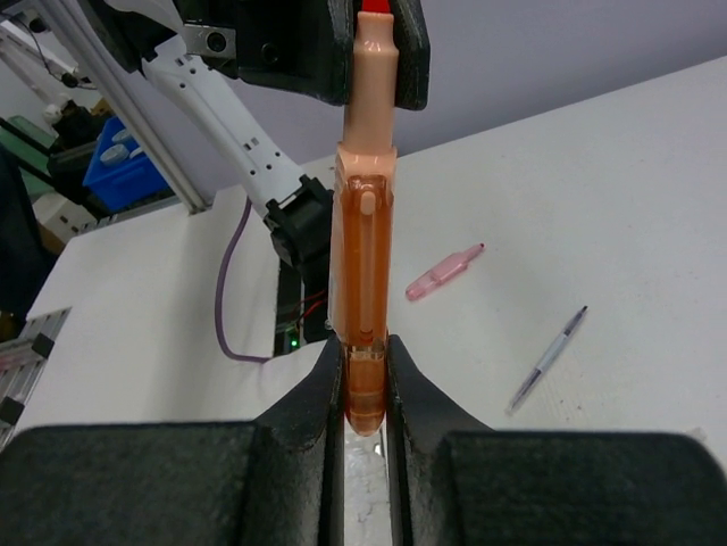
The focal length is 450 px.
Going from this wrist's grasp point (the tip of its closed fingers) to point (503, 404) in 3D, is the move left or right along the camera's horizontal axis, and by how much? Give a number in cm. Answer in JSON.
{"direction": "right", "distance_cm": 12.8}

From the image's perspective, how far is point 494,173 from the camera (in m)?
0.653

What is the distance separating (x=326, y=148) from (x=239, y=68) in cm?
66.6

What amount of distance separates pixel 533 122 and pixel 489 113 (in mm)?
83

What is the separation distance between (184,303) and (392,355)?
1.989ft

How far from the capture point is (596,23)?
0.663 m

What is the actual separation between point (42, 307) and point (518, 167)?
2.695ft

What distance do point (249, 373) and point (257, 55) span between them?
1.499ft

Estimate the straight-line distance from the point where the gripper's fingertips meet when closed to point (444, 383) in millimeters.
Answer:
332

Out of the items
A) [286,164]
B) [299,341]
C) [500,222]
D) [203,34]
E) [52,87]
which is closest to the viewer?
[203,34]

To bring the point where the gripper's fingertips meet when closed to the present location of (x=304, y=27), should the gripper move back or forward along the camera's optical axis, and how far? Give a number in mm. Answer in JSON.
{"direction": "back", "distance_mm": 50}

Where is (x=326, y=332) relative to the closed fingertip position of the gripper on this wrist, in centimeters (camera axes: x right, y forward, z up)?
(-5.4, 39.0, -4.5)

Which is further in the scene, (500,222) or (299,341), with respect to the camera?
(500,222)

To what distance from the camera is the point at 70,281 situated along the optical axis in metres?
0.792

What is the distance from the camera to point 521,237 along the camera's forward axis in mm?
557

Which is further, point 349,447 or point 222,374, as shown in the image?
point 222,374

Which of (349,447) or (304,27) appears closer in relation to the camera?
(304,27)

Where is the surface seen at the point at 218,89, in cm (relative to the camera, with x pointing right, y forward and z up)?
(-15.8, 45.7, 19.6)

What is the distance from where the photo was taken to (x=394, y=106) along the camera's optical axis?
89 mm

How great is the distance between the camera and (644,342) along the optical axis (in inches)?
16.77

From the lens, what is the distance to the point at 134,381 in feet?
1.929

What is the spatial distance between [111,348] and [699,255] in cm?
75.7

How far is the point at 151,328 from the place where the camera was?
0.648 metres

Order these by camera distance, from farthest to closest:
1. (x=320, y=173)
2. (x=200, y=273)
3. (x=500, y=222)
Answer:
(x=320, y=173) → (x=200, y=273) → (x=500, y=222)

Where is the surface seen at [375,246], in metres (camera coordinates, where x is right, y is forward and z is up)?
(0.001, 0.098, 0.007)

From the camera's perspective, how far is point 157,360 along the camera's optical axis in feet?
1.971

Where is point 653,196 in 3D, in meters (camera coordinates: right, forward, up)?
(0.342, 0.538, 0.102)
